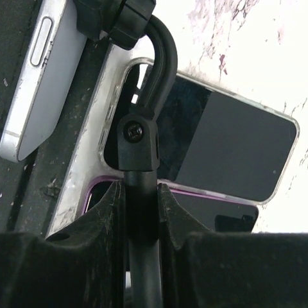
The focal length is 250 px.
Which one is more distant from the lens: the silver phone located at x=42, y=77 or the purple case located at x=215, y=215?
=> The purple case.
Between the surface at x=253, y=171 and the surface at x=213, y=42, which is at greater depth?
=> The surface at x=253, y=171.
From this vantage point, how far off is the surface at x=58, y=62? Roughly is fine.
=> Around 11 cm.
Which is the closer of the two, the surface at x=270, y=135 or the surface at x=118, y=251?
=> The surface at x=118, y=251.
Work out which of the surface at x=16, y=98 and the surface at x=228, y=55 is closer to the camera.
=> The surface at x=16, y=98.
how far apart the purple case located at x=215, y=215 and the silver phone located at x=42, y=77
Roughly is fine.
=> Around 16 cm.
